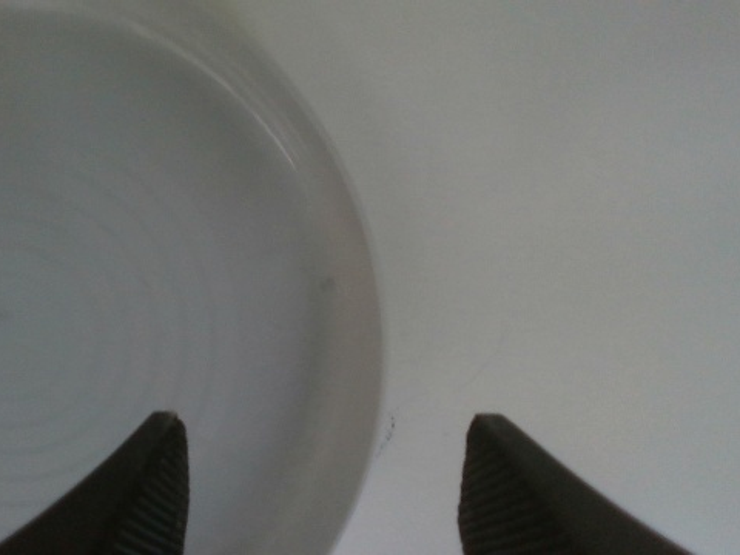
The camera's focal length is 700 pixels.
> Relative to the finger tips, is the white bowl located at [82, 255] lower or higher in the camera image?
Higher
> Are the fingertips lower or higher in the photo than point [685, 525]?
Higher
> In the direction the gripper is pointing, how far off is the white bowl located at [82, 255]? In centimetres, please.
Roughly 6.6 centimetres
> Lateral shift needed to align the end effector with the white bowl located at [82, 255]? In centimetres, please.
Left: 5.8 centimetres
